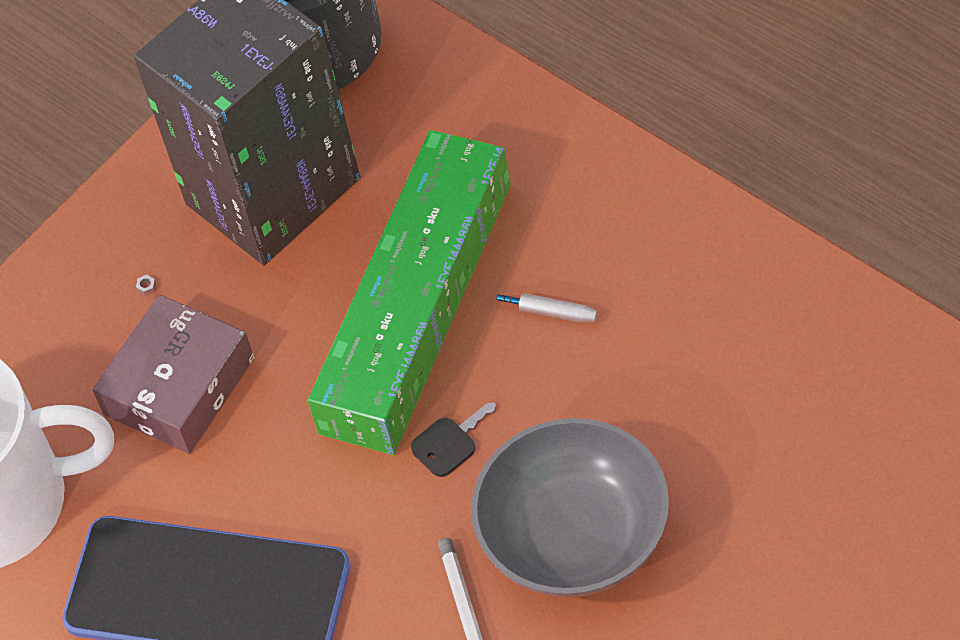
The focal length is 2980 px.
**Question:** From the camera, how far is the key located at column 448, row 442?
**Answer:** 1.57 m

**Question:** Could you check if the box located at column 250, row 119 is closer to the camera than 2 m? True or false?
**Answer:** True

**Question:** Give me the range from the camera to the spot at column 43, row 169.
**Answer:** 2.75 m

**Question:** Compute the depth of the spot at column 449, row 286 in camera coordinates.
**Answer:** 1.59 m

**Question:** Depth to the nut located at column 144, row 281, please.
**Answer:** 1.64 m

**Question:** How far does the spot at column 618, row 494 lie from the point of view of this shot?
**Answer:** 1.54 m

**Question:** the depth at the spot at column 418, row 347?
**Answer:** 1.56 m

